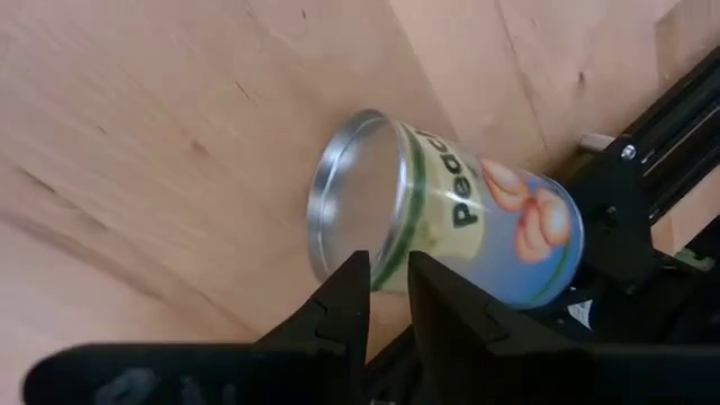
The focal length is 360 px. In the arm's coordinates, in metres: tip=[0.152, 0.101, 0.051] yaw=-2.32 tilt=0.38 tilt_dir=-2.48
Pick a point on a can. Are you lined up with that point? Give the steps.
Can: at (408, 195)
Spot straight below the gripper: (343, 205)
Offset right in the picture: about 0.007 m
Offset up in the picture: about 0.019 m
Picture right, in the arm's axes = (cos(yaw), sin(yaw)) = (cos(-2.32), sin(-2.32)) = (-0.681, -0.732)
Picture up, in the arm's axes = (-sin(yaw), cos(yaw)) = (0.732, -0.681)
Move = offset right * picture right + offset up * picture up = 0.007 * (-0.681, -0.732) + 0.019 * (0.732, -0.681) = (0.009, -0.018) m
New position = tip + move = (0.152, 0.101) + (0.009, -0.018) = (0.161, 0.083) m
Distance to move = sqrt(0.009^2 + (-0.018)^2) = 0.02012 m
Lined up (within 0.02 m)? 0.02012 >= 0.02, so no
